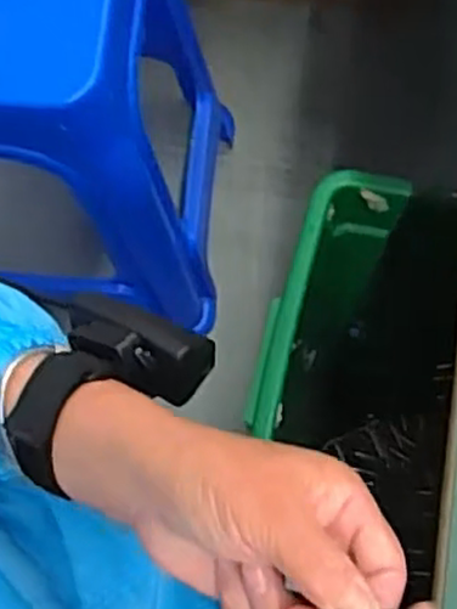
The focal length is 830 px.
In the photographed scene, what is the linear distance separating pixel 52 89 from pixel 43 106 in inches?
0.69

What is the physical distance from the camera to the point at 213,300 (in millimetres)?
1245

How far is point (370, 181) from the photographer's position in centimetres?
62.2

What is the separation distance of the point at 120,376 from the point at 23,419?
4.7cm

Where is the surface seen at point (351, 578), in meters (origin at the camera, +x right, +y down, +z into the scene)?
(0.045, 0.101, 0.293)

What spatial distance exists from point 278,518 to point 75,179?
0.66 m

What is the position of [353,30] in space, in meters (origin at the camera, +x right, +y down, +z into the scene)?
(0.204, -0.422, 1.403)

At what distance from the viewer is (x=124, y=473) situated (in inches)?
13.56

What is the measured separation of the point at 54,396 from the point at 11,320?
4.8 centimetres

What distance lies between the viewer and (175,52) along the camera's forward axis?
1197 mm

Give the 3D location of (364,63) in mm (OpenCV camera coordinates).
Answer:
(220, -371, 1389)

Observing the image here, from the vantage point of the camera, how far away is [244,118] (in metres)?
1.38

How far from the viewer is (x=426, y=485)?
2.646 ft

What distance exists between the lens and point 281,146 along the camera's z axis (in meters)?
1.37

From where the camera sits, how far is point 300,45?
141.2 cm

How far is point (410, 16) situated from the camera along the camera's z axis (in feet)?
4.52
